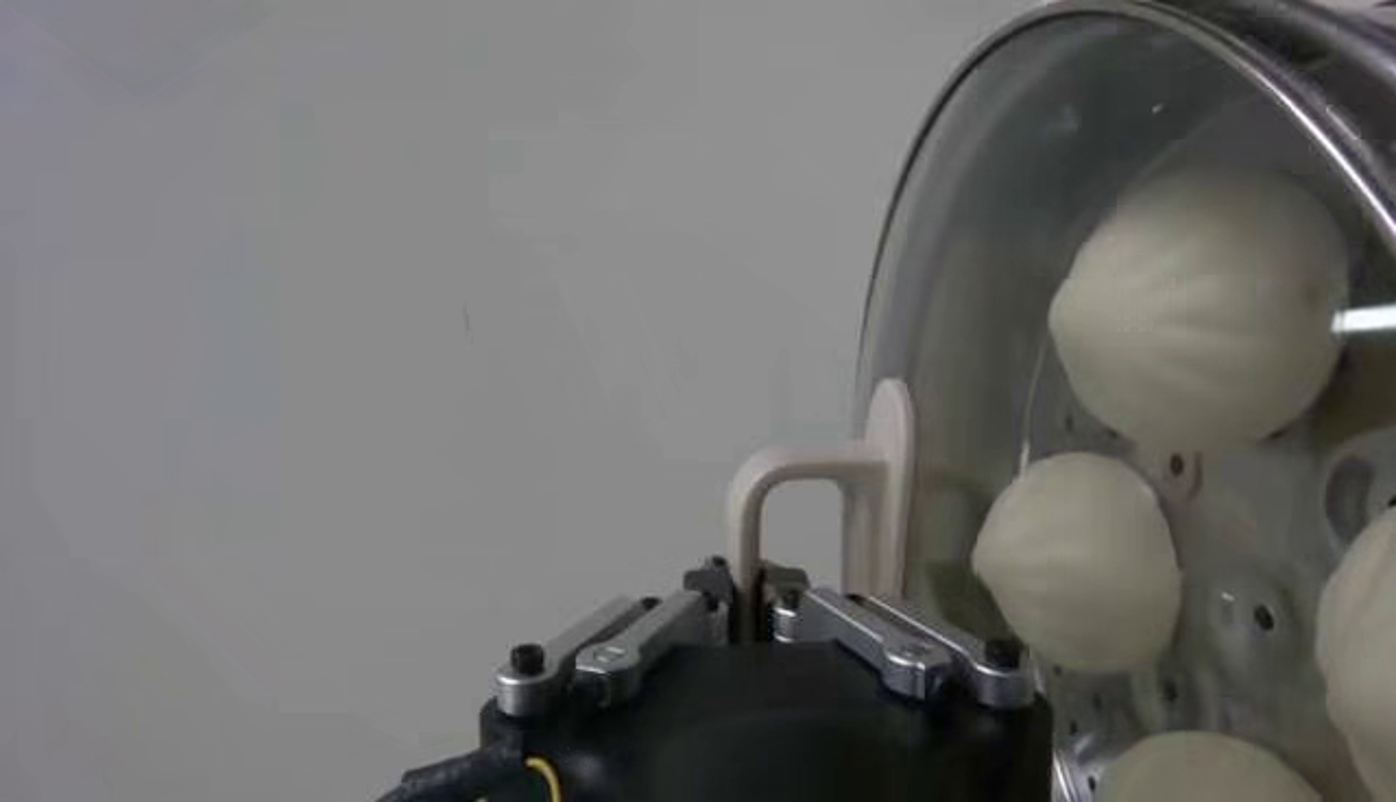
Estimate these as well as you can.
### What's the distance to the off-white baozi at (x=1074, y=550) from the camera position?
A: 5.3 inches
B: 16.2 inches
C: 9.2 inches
C: 9.2 inches

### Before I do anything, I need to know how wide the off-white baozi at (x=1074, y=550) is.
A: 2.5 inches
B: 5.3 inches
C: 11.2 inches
A: 2.5 inches

